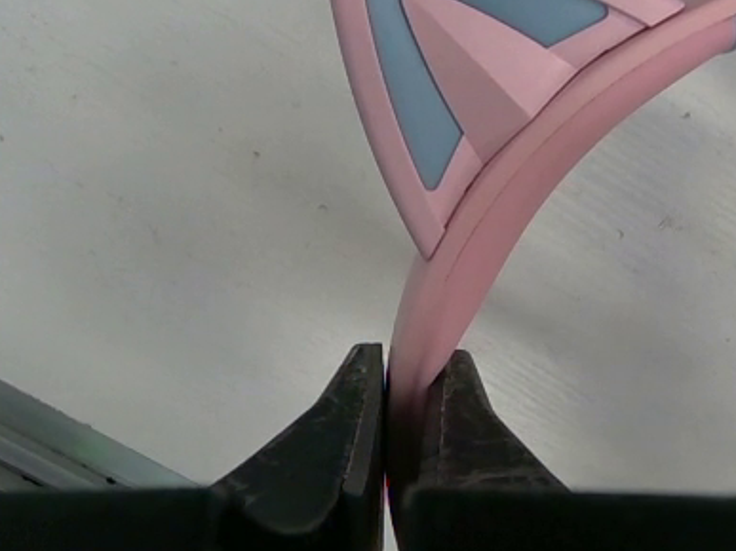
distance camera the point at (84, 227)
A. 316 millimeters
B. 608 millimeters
A. 316 millimeters
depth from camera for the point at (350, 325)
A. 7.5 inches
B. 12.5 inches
B. 12.5 inches
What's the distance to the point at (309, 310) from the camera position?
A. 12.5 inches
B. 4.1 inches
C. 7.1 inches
A. 12.5 inches
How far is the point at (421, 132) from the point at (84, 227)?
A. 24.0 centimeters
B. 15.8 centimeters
A. 24.0 centimeters
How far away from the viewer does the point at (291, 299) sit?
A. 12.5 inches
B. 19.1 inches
A. 12.5 inches
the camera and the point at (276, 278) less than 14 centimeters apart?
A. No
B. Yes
A. No
